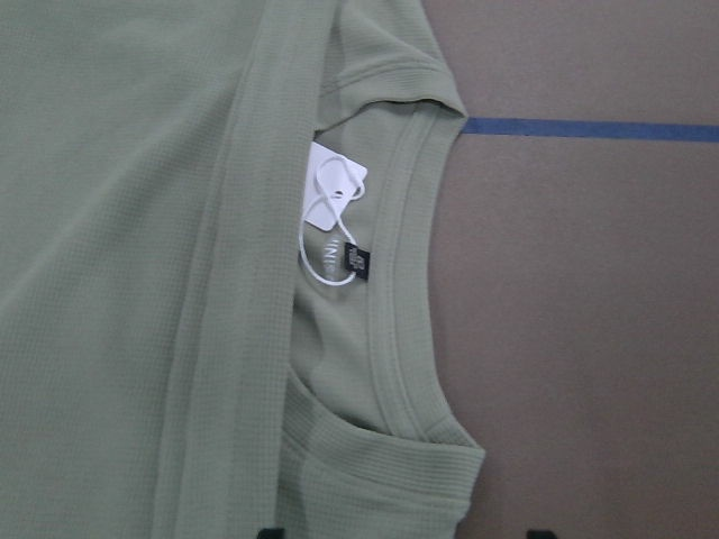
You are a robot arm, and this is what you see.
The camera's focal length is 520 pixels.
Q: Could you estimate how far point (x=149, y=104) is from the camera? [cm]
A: It's 26.4 centimeters away.
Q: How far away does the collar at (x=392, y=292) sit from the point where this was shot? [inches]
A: Close to 9.0 inches.
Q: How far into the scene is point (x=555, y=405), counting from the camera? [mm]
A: It's roughly 212 millimeters from the lens.
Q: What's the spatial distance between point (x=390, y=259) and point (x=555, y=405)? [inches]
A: That's roughly 3.6 inches.
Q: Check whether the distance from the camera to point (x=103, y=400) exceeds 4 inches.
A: Yes.
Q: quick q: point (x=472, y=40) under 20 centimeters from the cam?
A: No.
